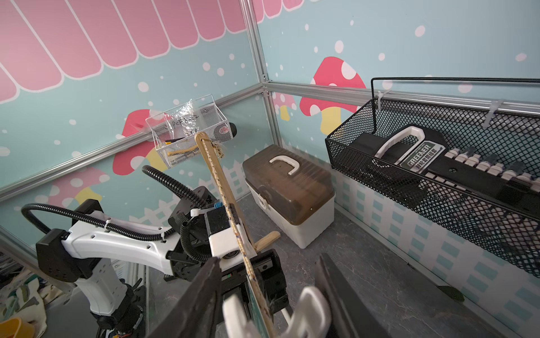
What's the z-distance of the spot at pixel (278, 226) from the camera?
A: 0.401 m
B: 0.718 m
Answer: B
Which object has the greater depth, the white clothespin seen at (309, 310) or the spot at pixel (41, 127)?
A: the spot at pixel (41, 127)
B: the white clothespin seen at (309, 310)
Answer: A
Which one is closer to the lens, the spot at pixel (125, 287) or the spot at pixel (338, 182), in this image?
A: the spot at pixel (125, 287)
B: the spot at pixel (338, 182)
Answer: A
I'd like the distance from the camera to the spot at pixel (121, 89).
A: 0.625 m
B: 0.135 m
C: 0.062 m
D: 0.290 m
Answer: A
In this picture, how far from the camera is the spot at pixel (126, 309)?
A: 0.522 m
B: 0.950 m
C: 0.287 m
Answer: A
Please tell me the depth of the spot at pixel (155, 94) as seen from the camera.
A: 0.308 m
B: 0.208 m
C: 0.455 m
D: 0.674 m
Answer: D
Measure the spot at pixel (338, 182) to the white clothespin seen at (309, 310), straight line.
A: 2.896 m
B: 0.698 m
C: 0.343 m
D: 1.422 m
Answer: B
